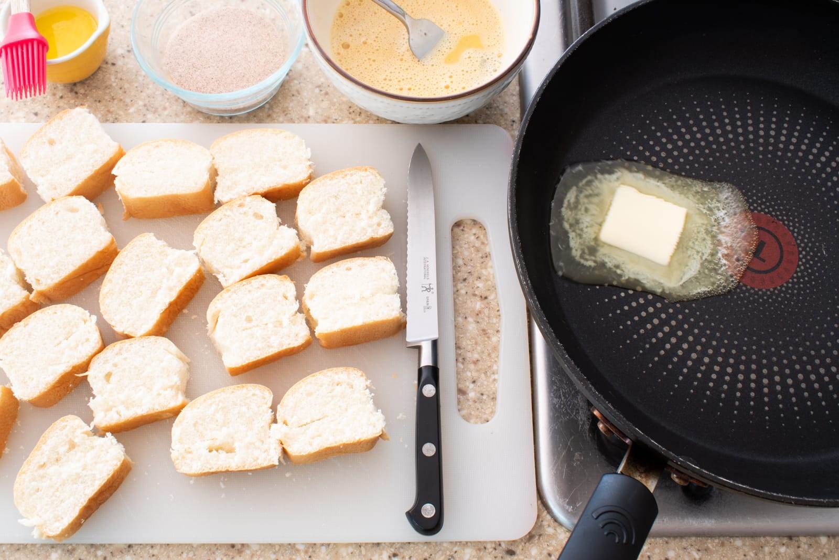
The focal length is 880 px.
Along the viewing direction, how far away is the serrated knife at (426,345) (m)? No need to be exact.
0.52 m
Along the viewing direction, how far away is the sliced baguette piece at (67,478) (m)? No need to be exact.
0.50 m
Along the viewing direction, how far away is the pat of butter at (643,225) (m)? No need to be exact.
0.51 m
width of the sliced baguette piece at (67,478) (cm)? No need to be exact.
7 cm
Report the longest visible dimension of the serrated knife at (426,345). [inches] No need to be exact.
9 in
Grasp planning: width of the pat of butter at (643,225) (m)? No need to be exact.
0.03 m
